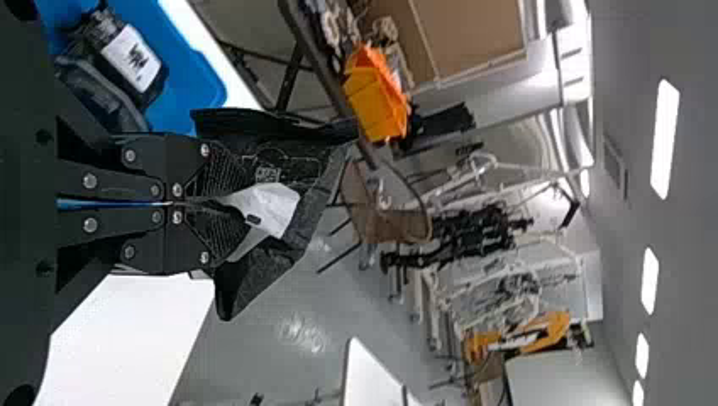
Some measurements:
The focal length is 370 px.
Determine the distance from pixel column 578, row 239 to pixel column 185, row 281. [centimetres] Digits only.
658.2
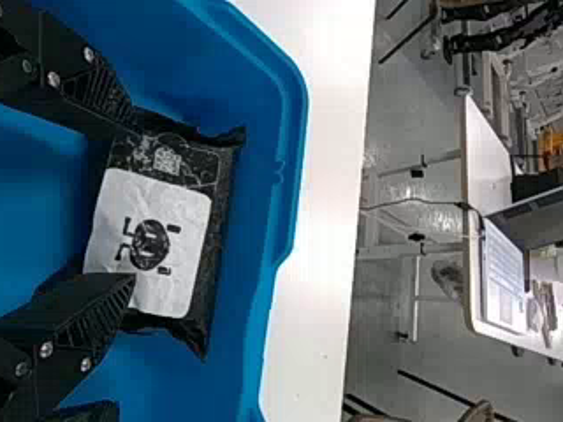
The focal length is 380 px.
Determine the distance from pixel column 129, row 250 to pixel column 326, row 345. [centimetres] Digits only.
22.7
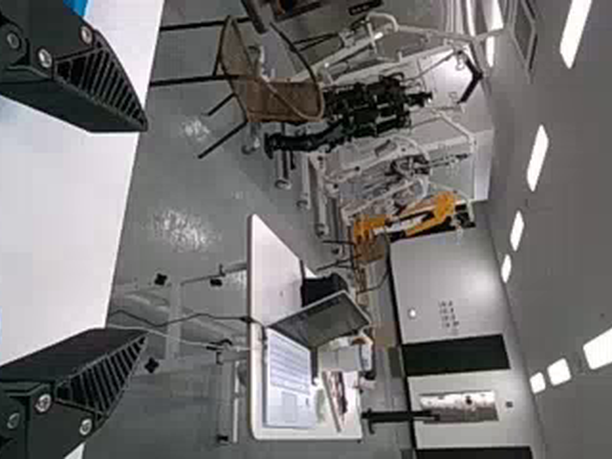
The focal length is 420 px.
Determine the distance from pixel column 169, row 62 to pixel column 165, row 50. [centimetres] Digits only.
6.1
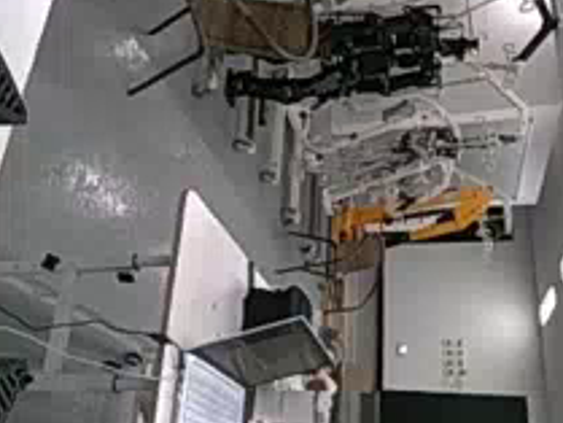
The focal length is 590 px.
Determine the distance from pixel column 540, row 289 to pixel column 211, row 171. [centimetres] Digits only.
538.4
